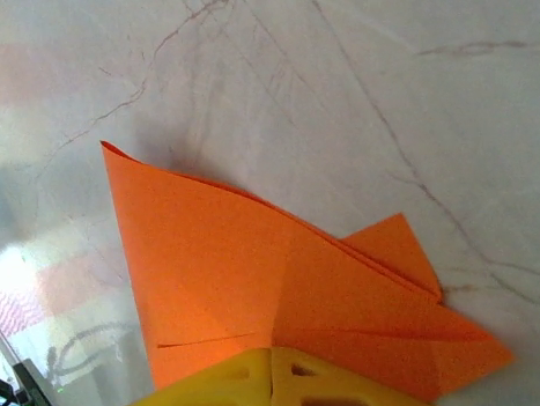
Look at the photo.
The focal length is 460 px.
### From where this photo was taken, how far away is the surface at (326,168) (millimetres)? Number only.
67

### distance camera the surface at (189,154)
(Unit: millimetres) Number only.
95

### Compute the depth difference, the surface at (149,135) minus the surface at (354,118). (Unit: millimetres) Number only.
44

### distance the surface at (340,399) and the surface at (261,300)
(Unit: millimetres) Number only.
23

